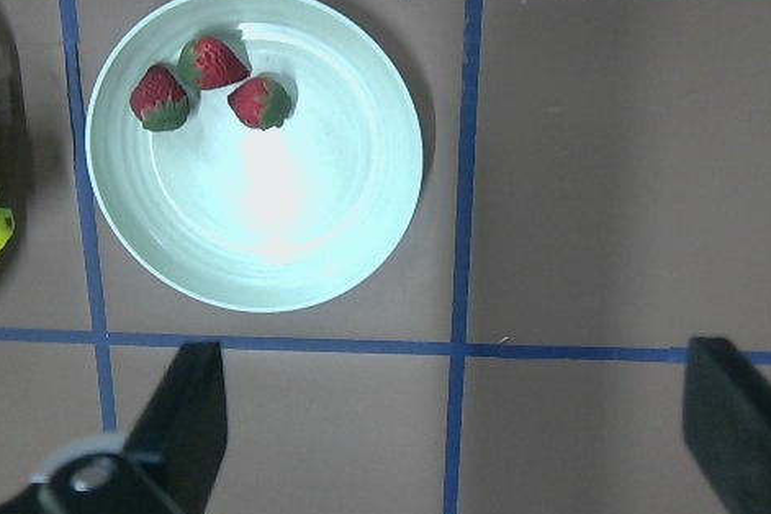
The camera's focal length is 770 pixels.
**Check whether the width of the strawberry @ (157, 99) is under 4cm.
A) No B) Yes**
B

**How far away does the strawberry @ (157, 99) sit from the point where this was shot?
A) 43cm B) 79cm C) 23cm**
A

